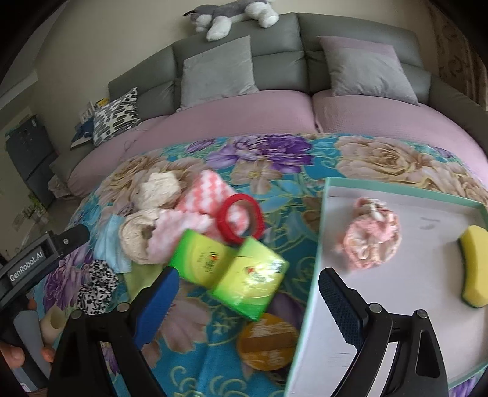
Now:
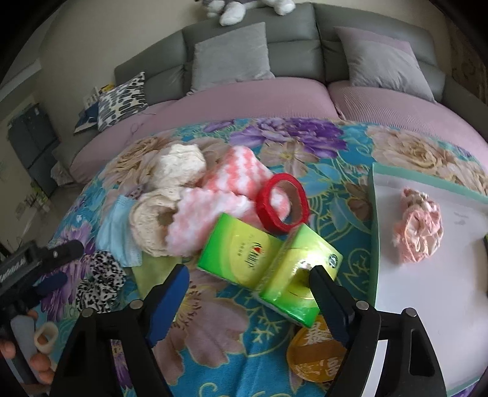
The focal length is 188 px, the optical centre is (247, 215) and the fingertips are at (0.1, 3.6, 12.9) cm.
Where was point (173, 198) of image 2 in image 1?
[152, 217]
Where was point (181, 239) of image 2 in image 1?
[158, 250]
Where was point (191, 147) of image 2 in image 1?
[166, 174]
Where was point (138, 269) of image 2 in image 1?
[128, 275]
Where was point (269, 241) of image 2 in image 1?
[224, 251]
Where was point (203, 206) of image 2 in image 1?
[173, 224]
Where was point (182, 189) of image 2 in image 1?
[159, 210]
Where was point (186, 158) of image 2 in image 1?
[161, 184]
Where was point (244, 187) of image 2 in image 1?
[207, 207]
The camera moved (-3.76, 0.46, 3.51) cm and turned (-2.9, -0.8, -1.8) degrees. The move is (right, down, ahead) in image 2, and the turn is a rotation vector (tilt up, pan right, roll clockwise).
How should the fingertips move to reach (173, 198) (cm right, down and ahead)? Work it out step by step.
Same point in image 1: (152, 217)
Lens distortion: too large to triangulate
Estimated depth ≈ 15.3 cm
Right of the camera ≈ -6.4 cm
Down from the camera ≈ -1.5 cm
Offset = (right, down, depth) - fingertips = (-6.4, -1.5, 15.3) - (0.1, 3.6, 12.9) = (-6.5, -5.1, 2.4) cm
Would the fingertips close on that exact spot? no
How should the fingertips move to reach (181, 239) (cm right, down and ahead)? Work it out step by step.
Same point in image 1: (158, 250)
Lens distortion: too large to triangulate
Estimated depth ≈ 14.4 cm
Right of the camera ≈ -5.3 cm
Down from the camera ≈ 1.9 cm
Offset = (right, down, depth) - fingertips = (-5.3, 1.9, 14.4) - (0.1, 3.6, 12.9) = (-5.4, -1.7, 1.5) cm
Would the fingertips close on that exact spot? no
